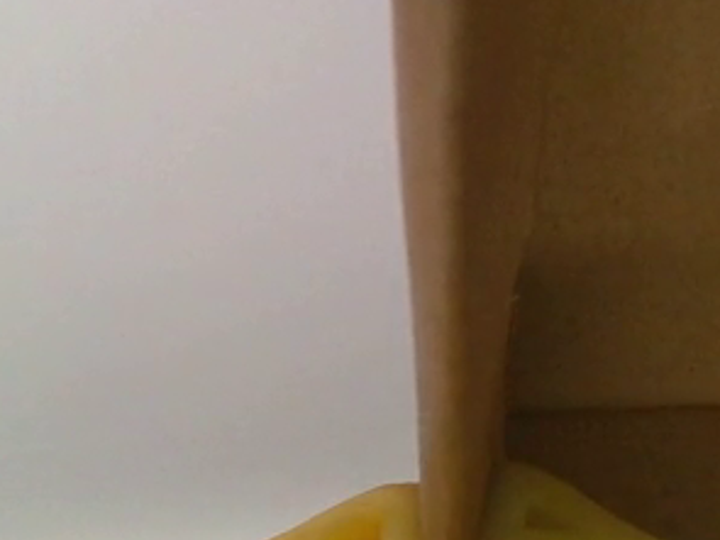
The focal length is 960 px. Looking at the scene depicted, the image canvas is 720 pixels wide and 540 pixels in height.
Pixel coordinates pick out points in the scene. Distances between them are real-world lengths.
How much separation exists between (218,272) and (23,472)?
8.0 centimetres

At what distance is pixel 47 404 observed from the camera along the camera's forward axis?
29.4 cm

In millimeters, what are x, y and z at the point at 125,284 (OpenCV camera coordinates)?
(-71, 4, 300)

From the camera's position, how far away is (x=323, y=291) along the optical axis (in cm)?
28.8

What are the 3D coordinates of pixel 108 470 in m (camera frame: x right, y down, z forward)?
(-0.071, 0.057, 0.284)

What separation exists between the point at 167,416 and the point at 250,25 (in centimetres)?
13.0

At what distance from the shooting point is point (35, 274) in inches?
12.09

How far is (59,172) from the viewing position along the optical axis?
1.039ft

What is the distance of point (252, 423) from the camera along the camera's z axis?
0.919 ft

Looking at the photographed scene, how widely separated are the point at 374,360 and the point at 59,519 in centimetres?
9.9

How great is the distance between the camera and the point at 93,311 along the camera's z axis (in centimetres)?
30.0

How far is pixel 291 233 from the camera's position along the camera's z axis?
295 millimetres

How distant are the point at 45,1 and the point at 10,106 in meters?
0.042

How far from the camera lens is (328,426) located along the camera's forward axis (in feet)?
0.904

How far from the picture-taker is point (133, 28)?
0.328m

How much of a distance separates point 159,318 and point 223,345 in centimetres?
2.2

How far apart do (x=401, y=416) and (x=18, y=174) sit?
15.1 cm

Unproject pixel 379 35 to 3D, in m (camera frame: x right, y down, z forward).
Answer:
(0.007, -0.077, 0.311)
